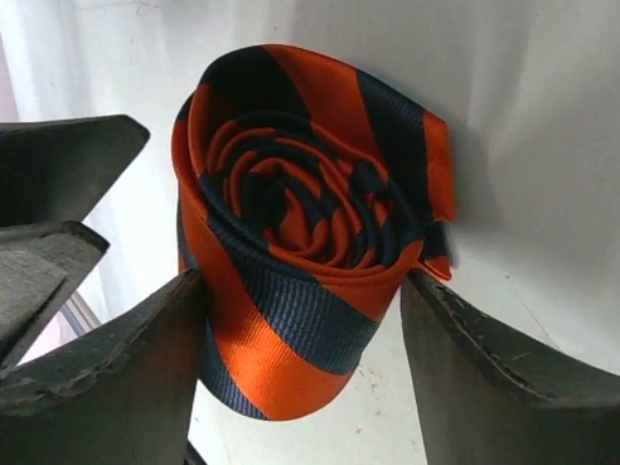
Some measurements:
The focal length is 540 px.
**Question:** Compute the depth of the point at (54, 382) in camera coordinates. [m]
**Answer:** 0.076 m

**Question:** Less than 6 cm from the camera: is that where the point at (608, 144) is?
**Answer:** no

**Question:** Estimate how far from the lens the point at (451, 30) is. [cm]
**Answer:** 13.3 cm

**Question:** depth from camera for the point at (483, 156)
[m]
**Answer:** 0.137 m

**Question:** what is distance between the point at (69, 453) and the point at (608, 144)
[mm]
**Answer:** 111 mm

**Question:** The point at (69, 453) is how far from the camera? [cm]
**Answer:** 6.4 cm

